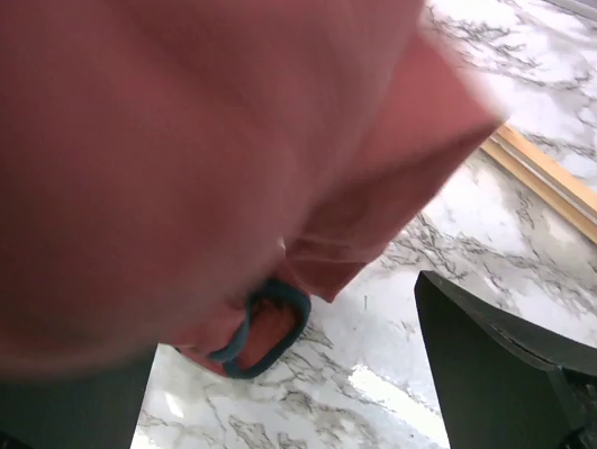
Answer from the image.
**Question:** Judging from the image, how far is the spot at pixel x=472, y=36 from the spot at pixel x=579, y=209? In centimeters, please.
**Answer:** About 24.7 centimeters

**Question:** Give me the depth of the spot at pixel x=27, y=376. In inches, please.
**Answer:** About 3.1 inches

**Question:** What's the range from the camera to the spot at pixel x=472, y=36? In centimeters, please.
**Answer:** About 51.6 centimeters

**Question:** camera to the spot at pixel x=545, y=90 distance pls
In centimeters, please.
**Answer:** About 47.9 centimeters

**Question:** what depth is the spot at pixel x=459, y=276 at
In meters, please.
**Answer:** About 0.397 meters

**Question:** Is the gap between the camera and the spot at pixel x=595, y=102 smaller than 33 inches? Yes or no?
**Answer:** Yes

